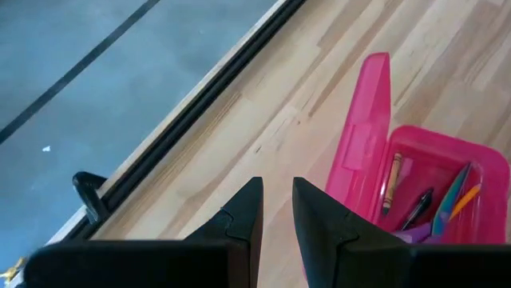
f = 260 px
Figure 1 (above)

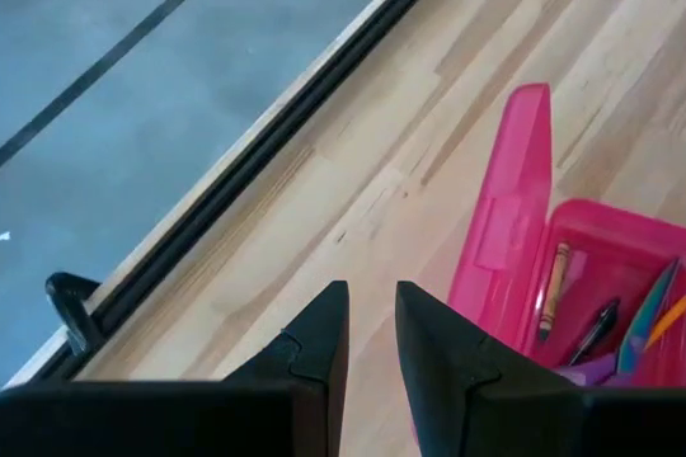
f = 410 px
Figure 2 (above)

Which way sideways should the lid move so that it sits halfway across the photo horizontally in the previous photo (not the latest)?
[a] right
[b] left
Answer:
[b]
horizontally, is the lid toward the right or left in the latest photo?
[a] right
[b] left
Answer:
[a]
